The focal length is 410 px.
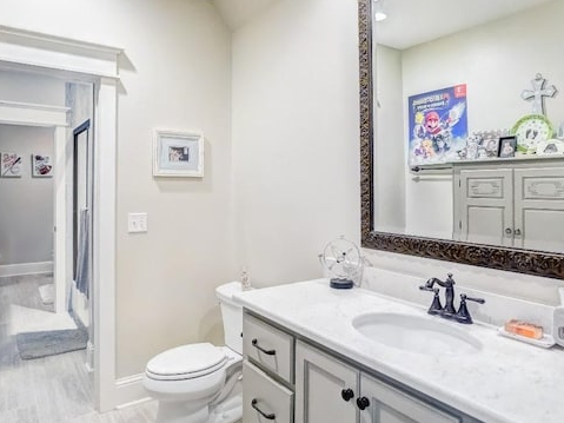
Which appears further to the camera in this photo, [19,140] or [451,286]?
[19,140]

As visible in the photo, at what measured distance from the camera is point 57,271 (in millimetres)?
4172

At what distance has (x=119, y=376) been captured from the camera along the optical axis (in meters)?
2.50

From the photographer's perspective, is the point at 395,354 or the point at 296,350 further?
the point at 296,350

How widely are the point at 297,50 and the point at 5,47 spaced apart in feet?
5.09

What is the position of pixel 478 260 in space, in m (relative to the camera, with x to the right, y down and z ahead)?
(0.69, 0.17, 1.45)

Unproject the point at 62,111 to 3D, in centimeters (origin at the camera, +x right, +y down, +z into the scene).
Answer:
(-236, -108, 432)

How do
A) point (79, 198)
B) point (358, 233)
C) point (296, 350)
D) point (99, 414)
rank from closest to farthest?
point (296, 350), point (358, 233), point (99, 414), point (79, 198)

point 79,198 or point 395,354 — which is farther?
point 79,198

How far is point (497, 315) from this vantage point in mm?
1378

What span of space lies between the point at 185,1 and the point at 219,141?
0.94 m

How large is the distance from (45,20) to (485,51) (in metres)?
2.20

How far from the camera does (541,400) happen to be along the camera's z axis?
0.89 metres

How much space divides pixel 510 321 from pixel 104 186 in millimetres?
2156

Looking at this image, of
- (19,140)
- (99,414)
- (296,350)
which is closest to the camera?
(296,350)

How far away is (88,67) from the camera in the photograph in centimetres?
234

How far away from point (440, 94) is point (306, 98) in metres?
0.81

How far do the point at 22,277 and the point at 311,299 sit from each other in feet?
19.8

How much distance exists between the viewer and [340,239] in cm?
202

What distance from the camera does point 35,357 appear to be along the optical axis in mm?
3158

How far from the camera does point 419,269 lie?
1658 millimetres

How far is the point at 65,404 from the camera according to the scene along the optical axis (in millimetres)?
2493

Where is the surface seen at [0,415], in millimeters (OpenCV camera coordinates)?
(-1657, 1199, 2363)
